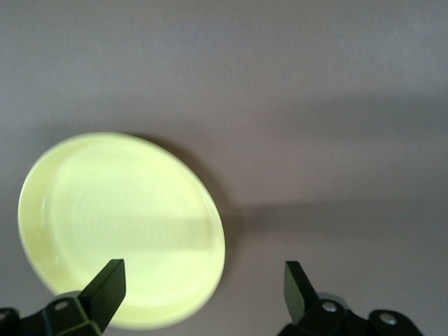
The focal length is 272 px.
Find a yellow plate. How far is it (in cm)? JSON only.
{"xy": [120, 224], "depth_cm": 24.1}
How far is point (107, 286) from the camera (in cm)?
12.7
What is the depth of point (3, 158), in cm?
24.0
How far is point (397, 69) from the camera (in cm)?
18.5
